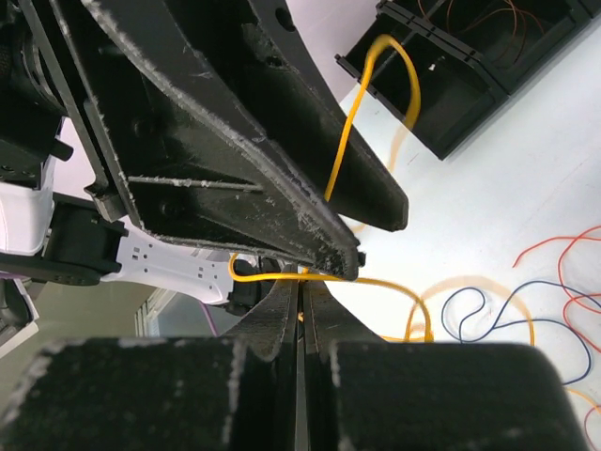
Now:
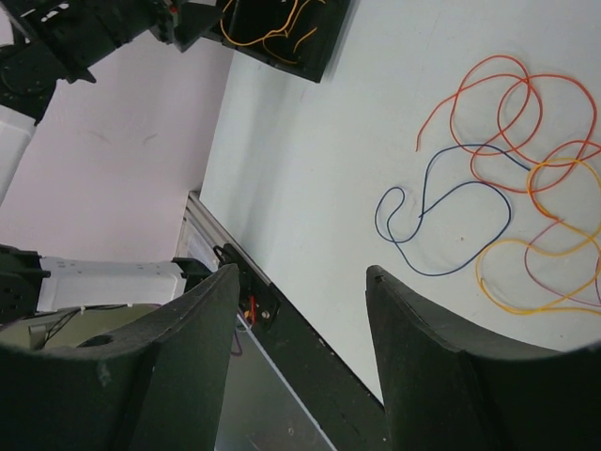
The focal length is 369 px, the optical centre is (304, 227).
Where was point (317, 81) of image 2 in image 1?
[441, 158]
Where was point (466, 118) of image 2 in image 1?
[576, 264]
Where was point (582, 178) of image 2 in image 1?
out of view
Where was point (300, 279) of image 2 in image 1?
hidden
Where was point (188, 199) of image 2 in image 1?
hidden
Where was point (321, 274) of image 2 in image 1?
hidden
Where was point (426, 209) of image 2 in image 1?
[500, 323]
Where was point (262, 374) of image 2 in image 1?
hidden
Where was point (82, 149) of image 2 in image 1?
hidden
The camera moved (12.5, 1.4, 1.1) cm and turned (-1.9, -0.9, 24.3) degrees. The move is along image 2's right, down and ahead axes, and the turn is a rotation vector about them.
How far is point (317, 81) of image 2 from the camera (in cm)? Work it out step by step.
Match in image 1: (441, 158)
Lens distortion: small
With the camera's turn undone = (441, 158) rotated by (1.9, 0.9, -24.3) degrees = (405, 93)
Disparity in x = 405 - 317 = 88 px
Pixels from centre = 405 - 304 = 101 px
Depth = (focal length × move right - pixels from centre × move ahead) / disparity = (369 × 12.5 - 101 × 1.1) / 88 = (4612.5 - 111.1) / 88 = 4501.4 / 88 = 51.2 cm
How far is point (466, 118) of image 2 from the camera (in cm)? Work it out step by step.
Match in image 1: (576, 264)
Lens distortion: small
With the camera's turn undone = (576, 264) rotated by (1.9, 0.9, -24.3) degrees = (574, 134)
Disparity in x = 574 - 466 = 108 px
Pixels from centre = 574 - 304 = 270 px
Depth = (focal length × move right - pixels from centre × move ahead) / disparity = (369 × 12.5 - 270 × 1.1) / 108 = (4612.5 - 297) / 108 = 4315.5 / 108 = 40.0 cm
